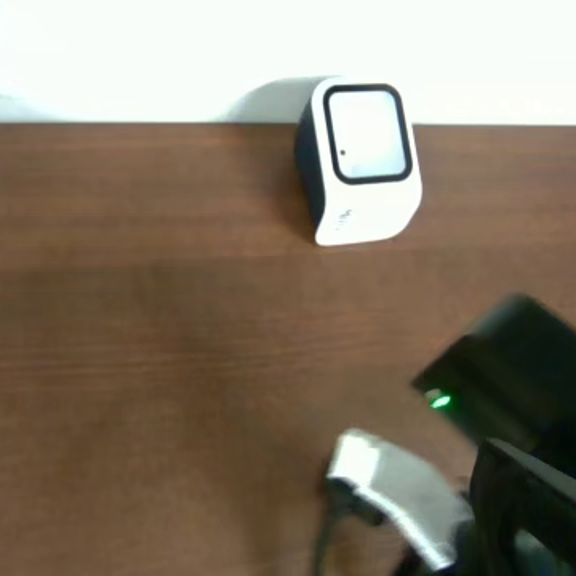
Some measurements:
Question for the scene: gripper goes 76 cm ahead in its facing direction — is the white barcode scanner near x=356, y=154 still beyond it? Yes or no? no
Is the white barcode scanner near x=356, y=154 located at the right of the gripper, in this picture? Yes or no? yes
